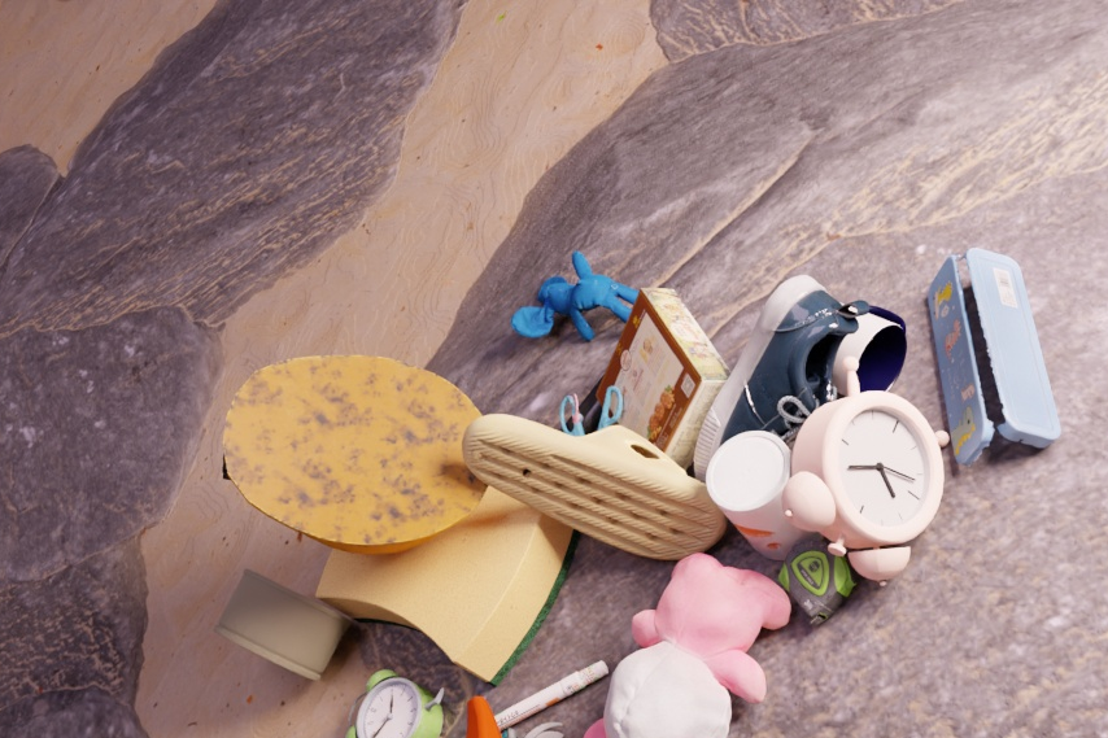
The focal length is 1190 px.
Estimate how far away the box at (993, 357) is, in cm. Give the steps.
Opposite edges: (971, 248), (1011, 443)
Real span across the line of sight: about 18.0 cm
Span in the image = sqrt((1011 - 971)^2 + (443 - 248)^2) = 199 px
Distance = focal length * real span / span in the image = 1190 * 18.0 / 199 = 107.6 cm
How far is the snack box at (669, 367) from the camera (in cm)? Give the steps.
Opposite edges: (682, 300), (625, 426)
Real span across the line of sight: about 13.8 cm
Span in the image = sqrt((682 - 625)^2 + (426 - 300)^2) = 138 px
Distance = focal length * real span / span in the image = 1190 * 13.8 / 138 = 119.0 cm
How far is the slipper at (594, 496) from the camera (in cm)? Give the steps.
Opposite edges: (477, 418), (720, 539)
Real span across the line of sight: about 26.0 cm
Span in the image = sqrt((720 - 477)^2 + (539 - 418)^2) = 271 px
Distance = focal length * real span / span in the image = 1190 * 26.0 / 271 = 114.2 cm
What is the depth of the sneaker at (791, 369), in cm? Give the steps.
Opposite edges: (809, 276), (703, 480)
Real span across the line of sight: about 21.1 cm
Span in the image = sqrt((809 - 703)^2 + (480 - 276)^2) = 230 px
Distance = focal length * real span / span in the image = 1190 * 21.1 / 230 = 109.2 cm
